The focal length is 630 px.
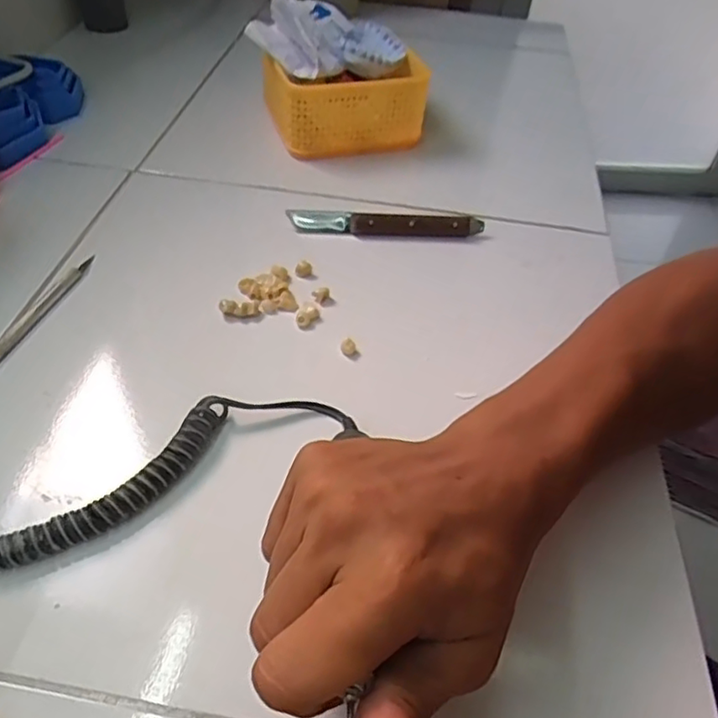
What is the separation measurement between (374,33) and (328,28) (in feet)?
0.140

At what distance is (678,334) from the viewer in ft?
1.085

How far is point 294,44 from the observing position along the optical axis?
1.857 ft

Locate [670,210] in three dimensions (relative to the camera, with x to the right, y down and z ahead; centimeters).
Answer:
(93.6, -44.1, 196.8)

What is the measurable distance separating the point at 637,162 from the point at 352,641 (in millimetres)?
1909

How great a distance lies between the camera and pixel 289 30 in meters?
0.559

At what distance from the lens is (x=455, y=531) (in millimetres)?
216

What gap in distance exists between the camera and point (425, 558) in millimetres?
203

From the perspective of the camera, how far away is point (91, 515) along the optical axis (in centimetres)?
29.4

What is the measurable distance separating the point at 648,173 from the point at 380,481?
1924 mm

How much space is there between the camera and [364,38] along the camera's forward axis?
23.65 inches

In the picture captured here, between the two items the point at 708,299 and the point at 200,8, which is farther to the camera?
the point at 200,8

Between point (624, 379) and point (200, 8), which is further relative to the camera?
point (200, 8)

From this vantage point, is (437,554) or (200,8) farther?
(200,8)

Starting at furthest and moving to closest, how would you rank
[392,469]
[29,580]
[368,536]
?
[29,580]
[392,469]
[368,536]

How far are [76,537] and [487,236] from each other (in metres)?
0.359

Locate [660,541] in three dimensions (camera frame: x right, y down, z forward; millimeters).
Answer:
(155, 95, 327)

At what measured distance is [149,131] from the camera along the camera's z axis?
0.791 meters

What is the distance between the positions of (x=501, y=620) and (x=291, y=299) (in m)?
0.266

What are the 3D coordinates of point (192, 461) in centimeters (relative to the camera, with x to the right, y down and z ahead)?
(-8.8, 5.4, 32.7)

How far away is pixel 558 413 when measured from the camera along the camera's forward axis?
0.924 ft

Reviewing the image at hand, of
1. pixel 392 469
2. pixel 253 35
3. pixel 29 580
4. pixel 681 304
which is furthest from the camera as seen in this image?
pixel 253 35
